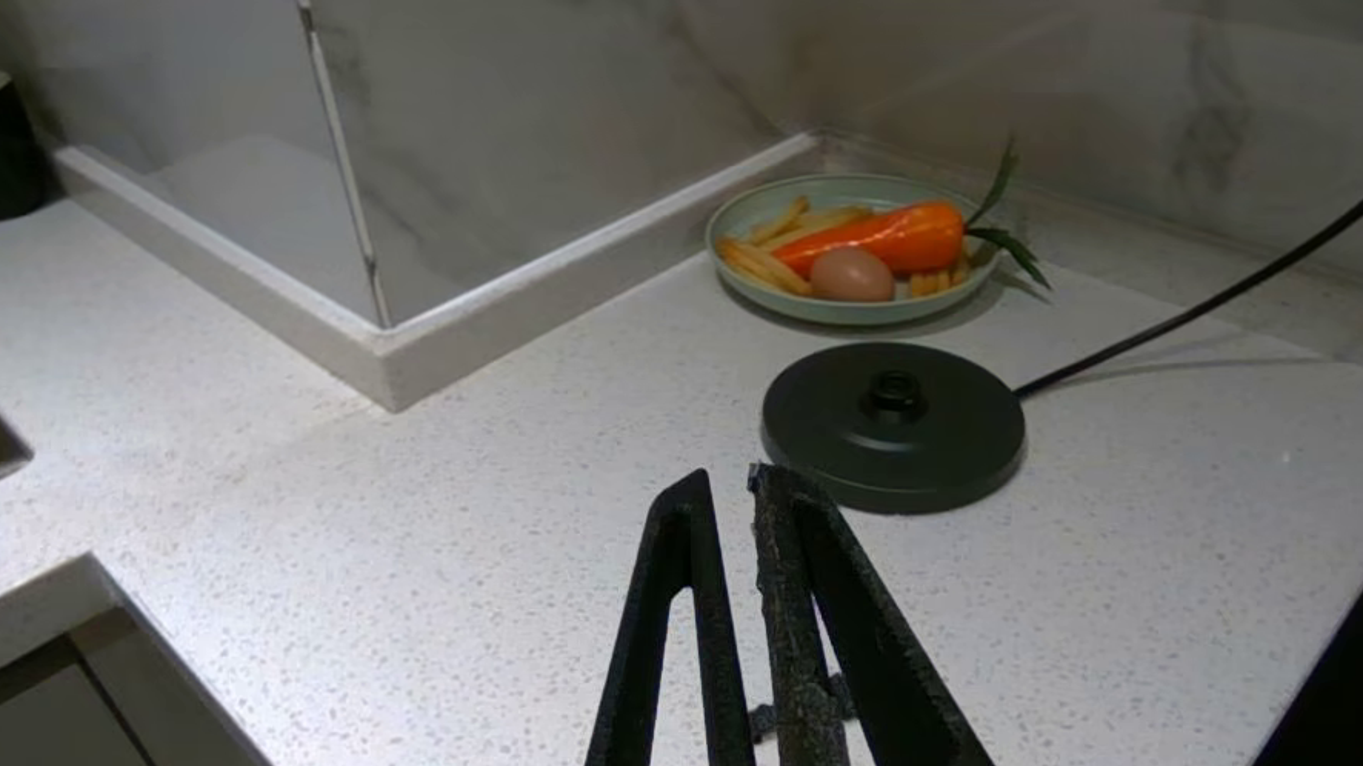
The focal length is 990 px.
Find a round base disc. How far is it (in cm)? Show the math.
Position in the image: (888, 417)
Endpoints: (762, 428), (1023, 428)
Apparent size = 1023 − 762 = 261 px
True size ≈ 13.7 cm
Depth = focal length × true size / apparent size = 990 × 13.7 / 261 = 52.0 cm
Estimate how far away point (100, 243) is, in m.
0.773
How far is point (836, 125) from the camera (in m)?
0.764
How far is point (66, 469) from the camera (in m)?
0.556
